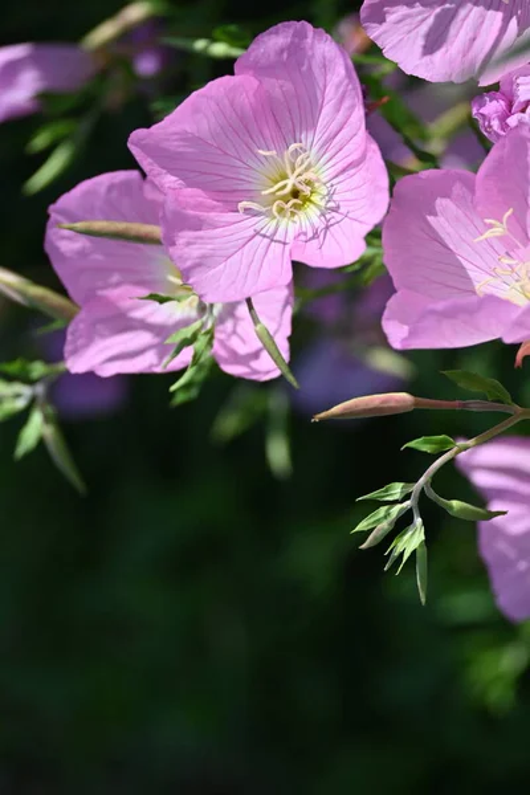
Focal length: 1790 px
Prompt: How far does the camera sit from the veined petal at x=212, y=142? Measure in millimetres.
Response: 342 millimetres

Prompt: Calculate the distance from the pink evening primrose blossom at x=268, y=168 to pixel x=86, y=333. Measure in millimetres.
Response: 52 millimetres

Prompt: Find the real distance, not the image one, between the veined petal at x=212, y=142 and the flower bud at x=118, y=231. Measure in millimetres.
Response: 25 millimetres

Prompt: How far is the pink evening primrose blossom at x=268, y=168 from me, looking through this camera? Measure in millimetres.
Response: 353 millimetres

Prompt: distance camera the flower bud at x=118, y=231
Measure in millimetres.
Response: 347 millimetres

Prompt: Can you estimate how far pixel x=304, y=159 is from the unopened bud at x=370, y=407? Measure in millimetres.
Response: 56 millimetres

